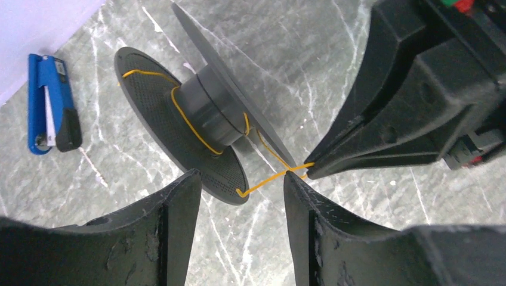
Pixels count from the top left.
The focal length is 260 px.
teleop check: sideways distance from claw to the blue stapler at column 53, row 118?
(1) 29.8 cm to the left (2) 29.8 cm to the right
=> 1
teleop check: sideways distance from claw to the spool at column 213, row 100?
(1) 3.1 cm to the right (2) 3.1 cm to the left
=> 2
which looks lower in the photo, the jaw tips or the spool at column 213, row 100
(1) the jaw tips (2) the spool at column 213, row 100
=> 1
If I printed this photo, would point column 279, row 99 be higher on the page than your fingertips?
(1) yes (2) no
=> 1
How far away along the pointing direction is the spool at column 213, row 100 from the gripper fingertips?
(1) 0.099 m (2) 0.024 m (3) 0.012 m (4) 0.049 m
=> 1
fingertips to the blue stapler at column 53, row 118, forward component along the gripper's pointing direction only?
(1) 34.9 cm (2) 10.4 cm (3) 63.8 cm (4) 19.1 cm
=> 4
